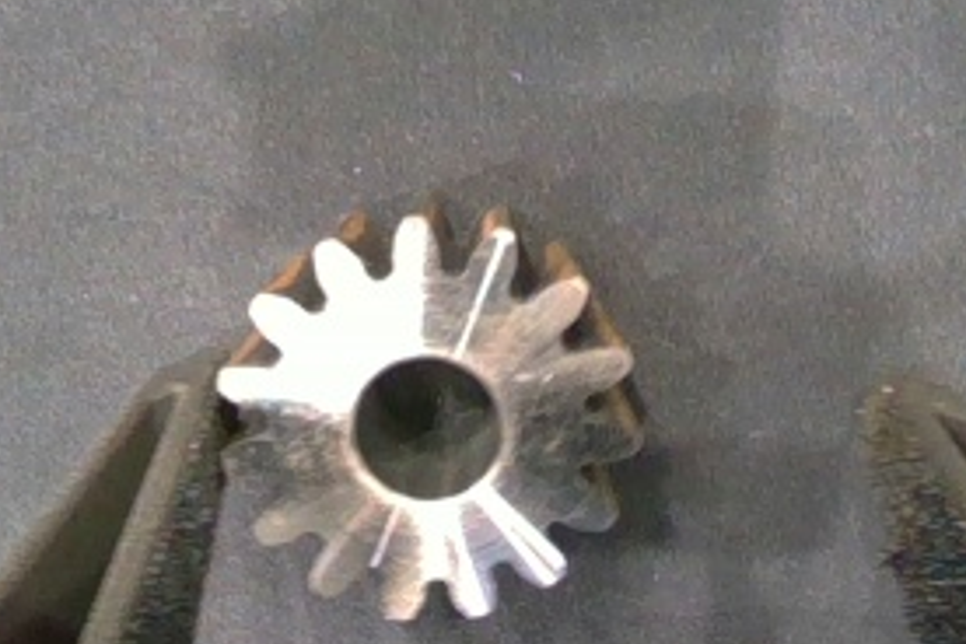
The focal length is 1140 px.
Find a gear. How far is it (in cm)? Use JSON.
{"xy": [428, 484], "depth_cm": 11.8}
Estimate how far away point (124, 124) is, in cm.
12.9
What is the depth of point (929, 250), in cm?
13.4
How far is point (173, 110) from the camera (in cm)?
12.9
